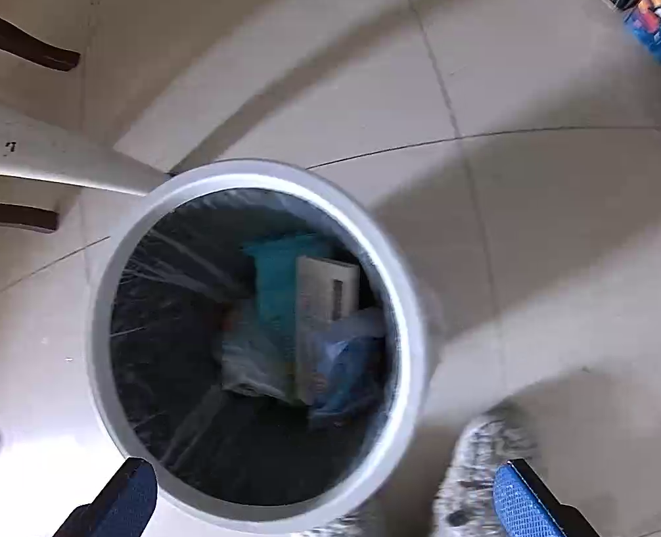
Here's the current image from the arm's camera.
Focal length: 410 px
what's the real distance point (419,257) to point (473,139)
Use centimeters. Answer: 16.9
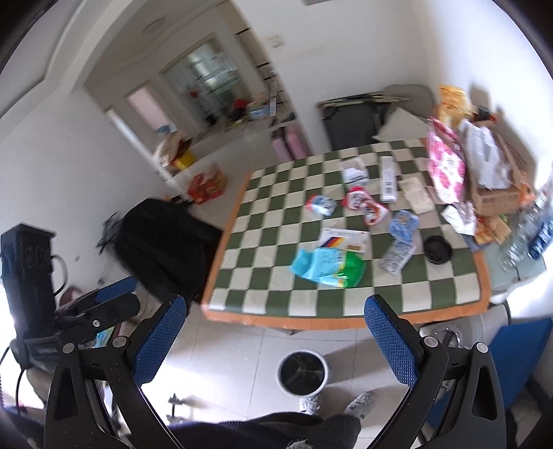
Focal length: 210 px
what's the real distance point (313,70) to point (372,348)
Use centimeters. Answer: 173.3
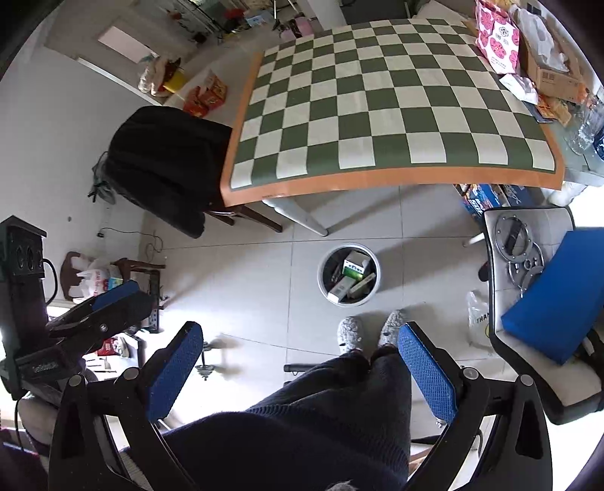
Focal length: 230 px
what's the real distance point (152,193) to point (229,222)
Use centimeters. Answer: 65.6
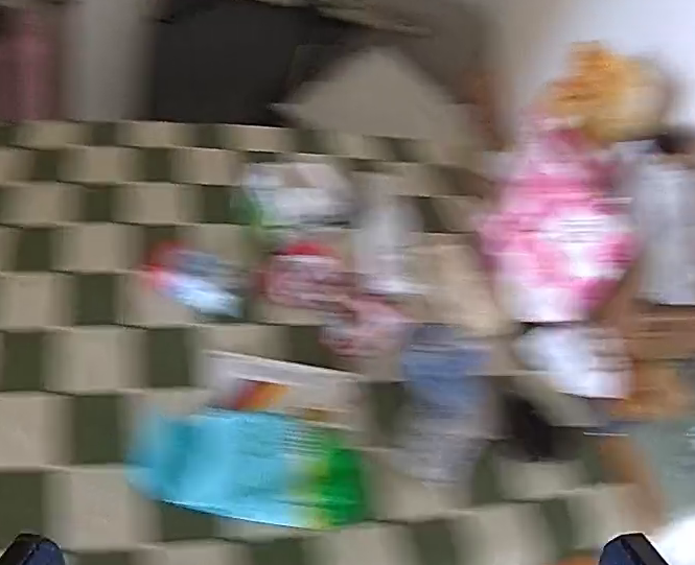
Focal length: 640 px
what's the real distance point (116,427) to point (355,487)
Use centimeters. Answer: 23.1
